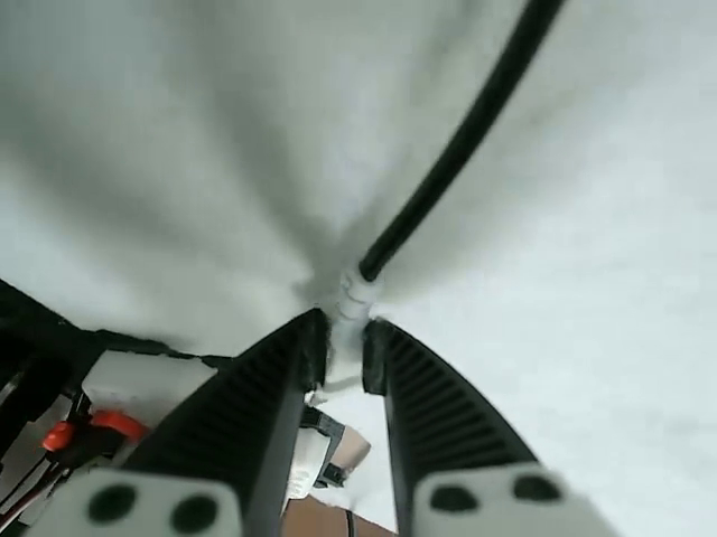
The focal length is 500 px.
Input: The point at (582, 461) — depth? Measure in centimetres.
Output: 15.8 centimetres
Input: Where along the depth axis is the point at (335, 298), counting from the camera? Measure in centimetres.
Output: 12.7 centimetres
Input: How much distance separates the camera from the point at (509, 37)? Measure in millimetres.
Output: 69 millimetres
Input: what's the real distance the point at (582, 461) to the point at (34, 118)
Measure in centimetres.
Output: 17.3 centimetres
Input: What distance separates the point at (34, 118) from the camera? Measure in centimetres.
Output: 10.7 centimetres
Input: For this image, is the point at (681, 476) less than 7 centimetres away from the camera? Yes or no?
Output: No
